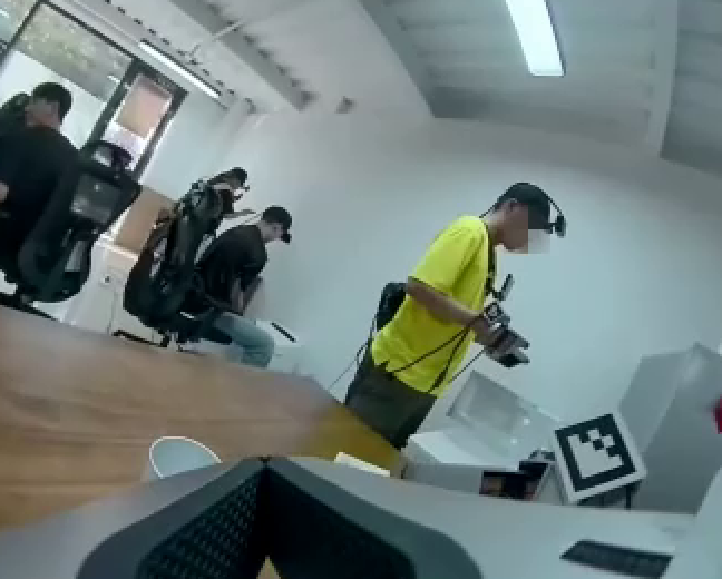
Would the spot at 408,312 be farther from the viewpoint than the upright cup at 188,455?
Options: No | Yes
Yes
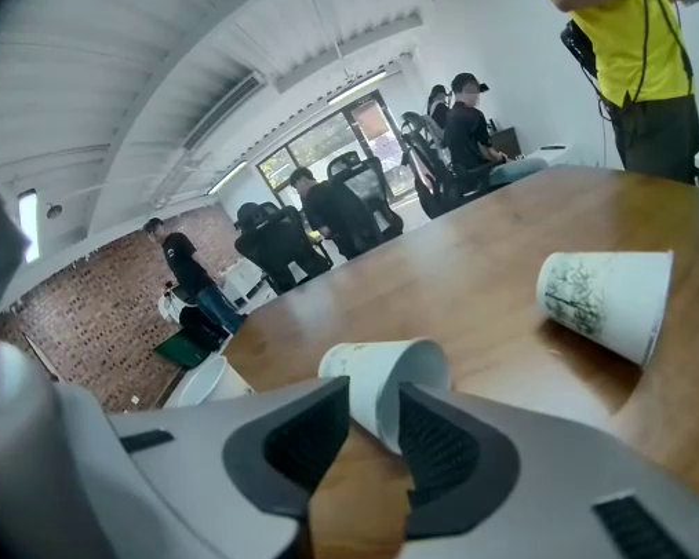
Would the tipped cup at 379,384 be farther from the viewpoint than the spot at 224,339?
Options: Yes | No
No
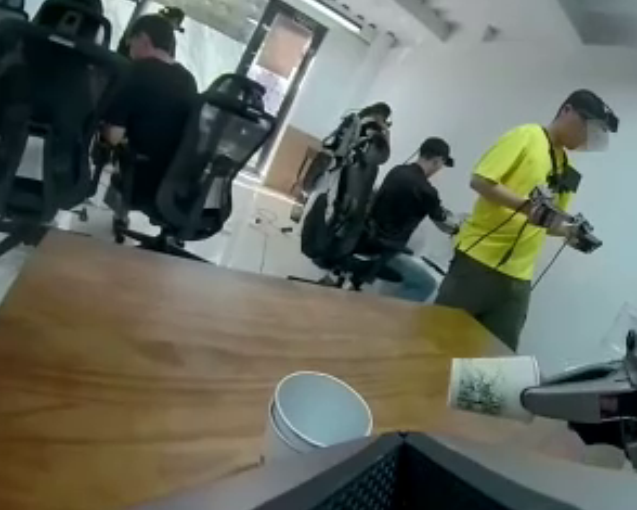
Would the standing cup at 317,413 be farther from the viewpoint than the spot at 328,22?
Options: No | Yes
No
